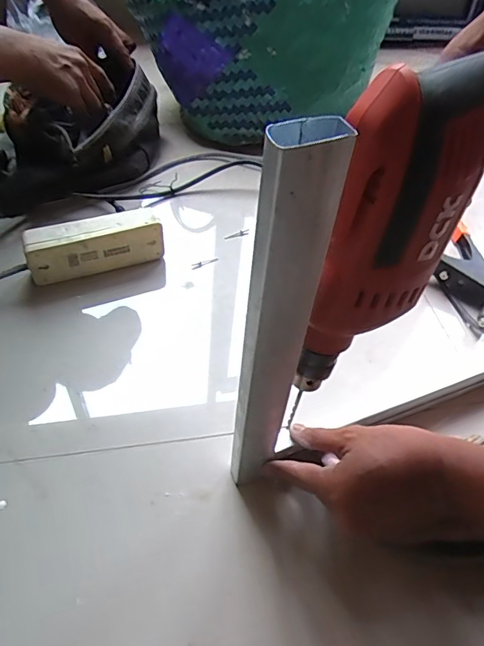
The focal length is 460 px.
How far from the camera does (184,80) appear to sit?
75.4cm

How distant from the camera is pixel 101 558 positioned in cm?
37.1

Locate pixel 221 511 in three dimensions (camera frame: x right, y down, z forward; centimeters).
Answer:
(-1.7, 16.2, 39.8)

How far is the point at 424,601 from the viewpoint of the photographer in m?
0.36

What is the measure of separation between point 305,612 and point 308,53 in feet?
2.48

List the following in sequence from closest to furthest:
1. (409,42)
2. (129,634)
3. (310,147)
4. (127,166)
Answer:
(310,147) → (129,634) → (127,166) → (409,42)

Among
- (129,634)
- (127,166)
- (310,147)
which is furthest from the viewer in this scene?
(127,166)

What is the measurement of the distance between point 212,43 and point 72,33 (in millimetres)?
223

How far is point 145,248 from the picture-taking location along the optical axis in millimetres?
577

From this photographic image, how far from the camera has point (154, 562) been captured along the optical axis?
37.4cm

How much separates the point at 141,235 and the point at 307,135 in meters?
0.39

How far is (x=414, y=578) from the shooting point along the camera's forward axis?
0.37 metres

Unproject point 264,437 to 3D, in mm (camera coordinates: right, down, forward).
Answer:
(17, 90, 364)

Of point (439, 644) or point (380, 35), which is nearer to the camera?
point (439, 644)

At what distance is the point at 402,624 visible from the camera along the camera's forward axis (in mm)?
354

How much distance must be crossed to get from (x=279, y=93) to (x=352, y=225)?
610 mm

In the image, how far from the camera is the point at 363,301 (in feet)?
0.89

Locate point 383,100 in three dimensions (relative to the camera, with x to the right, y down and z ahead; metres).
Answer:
(0.065, -0.102, 0.213)

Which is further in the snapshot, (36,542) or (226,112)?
(226,112)

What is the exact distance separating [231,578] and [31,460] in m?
0.20

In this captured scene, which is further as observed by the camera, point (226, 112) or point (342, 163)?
point (226, 112)

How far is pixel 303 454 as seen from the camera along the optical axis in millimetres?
419

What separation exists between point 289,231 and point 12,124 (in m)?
0.58
